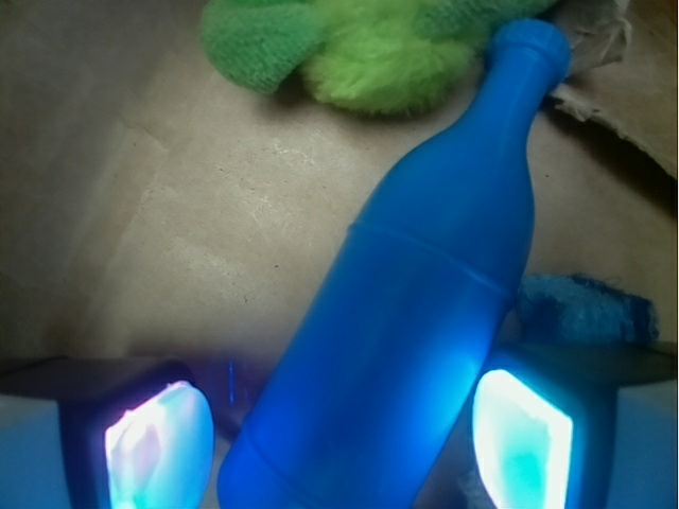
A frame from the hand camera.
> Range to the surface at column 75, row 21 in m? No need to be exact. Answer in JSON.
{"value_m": 0.07}
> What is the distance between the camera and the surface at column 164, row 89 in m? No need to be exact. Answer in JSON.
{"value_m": 0.09}
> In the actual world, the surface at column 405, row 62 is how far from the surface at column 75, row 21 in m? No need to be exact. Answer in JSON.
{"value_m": 0.08}
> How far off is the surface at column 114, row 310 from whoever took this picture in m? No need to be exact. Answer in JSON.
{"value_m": 0.08}
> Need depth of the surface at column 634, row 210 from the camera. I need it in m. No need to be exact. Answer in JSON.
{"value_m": 0.08}
